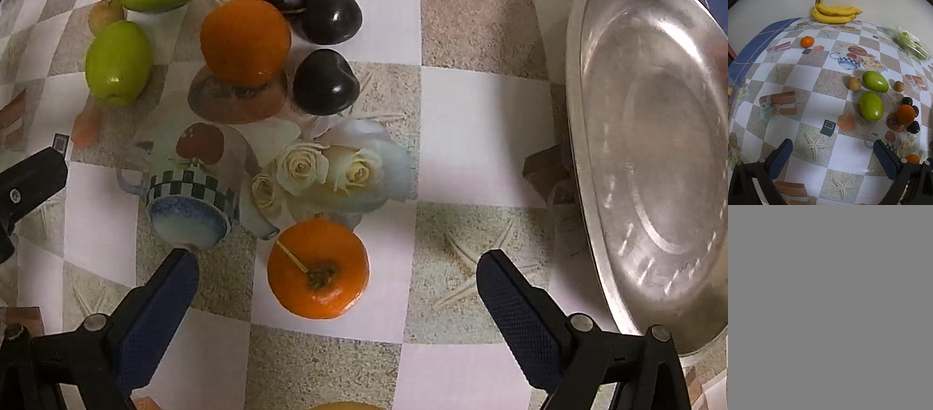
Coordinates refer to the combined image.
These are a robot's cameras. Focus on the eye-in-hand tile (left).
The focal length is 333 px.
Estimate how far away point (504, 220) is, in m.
0.13
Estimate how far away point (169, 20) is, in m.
0.17
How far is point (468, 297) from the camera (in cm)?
12.4
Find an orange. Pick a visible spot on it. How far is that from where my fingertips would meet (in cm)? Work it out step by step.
Where the fingertips would meet: pixel (337, 248), depth ≈ 12.9 cm
Orange: pixel (317, 270), depth ≈ 10.3 cm
Ahead = object depth − fingertip depth = 10.3 − 12.9 = -2.6 cm
Right of the fingertips ≈ -0.7 cm
Down from the fingertips ≈ 0.0 cm
Straight-line distance = √(ahead² + right² + down²) = √((-2.6)² + (-0.7)² + 0.0²) = 2.7 cm
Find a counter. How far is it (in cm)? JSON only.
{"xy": [472, 44], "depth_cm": 14.6}
